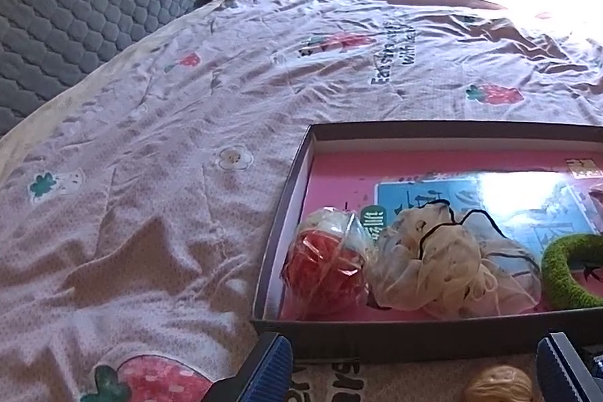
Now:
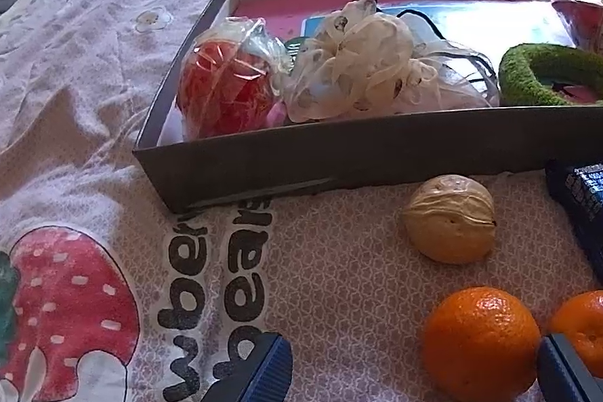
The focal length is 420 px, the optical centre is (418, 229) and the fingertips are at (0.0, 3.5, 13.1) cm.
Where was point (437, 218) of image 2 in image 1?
[491, 399]
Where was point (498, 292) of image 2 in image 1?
out of view
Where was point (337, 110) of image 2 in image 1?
[418, 304]
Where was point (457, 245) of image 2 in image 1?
out of view
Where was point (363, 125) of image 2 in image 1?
[439, 324]
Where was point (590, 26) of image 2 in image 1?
out of view
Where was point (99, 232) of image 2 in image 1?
[212, 373]
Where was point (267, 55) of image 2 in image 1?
[361, 248]
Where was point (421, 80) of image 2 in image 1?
[485, 291]
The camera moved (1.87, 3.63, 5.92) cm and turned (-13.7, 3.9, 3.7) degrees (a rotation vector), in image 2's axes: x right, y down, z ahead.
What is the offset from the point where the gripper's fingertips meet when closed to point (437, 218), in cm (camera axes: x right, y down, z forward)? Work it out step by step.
In image 1: (491, 399)
Lens distortion: too large to triangulate
Depth by eye ≈ 14.5 cm
Right of the camera = (x - centre x) · depth / focal length = (437 - 418) · 14.5 / 420 = 0.7 cm
Down from the camera = (y - centre y) · depth / focal length = (218 - 229) · 14.5 / 420 = -0.4 cm
From the fingertips = (right, down, depth) - fingertips = (0.7, -0.4, 14.5) - (0.0, 3.5, 13.1) = (0.7, -3.9, 1.4) cm
Between the fingers? no
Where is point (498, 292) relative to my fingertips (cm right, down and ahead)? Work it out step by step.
In image 1: out of view, so can't triangulate
Depth by eye ≈ 13.3 cm
Right of the camera = (x - centre x) · depth / focal length = (498 - 418) · 13.3 / 420 = 2.5 cm
Down from the camera = (y - centre y) · depth / focal length = (292 - 229) · 13.3 / 420 = 2.0 cm
From the fingertips = (right, down, depth) - fingertips = (2.5, 2.0, 13.3) - (0.0, 3.5, 13.1) = (2.5, -1.5, 0.2) cm
Between the fingers? maybe
